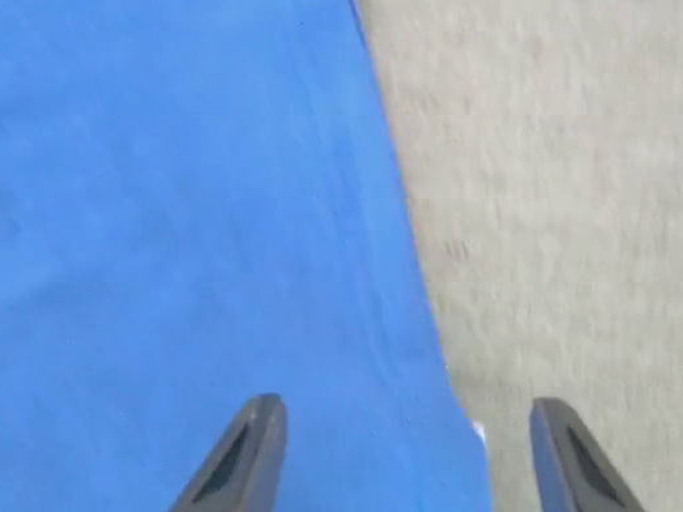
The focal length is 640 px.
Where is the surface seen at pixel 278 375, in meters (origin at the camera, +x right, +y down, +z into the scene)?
(-0.018, 0.033, 0.180)

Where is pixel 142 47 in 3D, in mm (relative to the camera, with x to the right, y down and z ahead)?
(-52, -54, 189)

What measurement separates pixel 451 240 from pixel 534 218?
0.079 feet

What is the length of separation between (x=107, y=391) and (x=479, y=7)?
0.492 ft

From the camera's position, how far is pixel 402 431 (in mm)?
176

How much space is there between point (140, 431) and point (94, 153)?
7.7 cm

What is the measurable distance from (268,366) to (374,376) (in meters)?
0.030

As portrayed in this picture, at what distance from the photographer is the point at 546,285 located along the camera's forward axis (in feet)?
0.581

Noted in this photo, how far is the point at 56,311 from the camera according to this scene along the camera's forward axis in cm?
18.8

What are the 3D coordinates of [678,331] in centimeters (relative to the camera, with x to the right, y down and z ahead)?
(9.5, 2.0, 17.2)

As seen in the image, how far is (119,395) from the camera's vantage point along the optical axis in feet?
0.605

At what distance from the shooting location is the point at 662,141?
0.181 metres

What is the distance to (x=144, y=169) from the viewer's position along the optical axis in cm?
18.8

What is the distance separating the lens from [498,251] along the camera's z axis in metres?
0.180

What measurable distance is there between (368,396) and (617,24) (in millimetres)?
126

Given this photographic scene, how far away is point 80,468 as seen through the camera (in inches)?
7.20

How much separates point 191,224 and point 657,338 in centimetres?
13.4

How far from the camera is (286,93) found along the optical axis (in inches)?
7.36
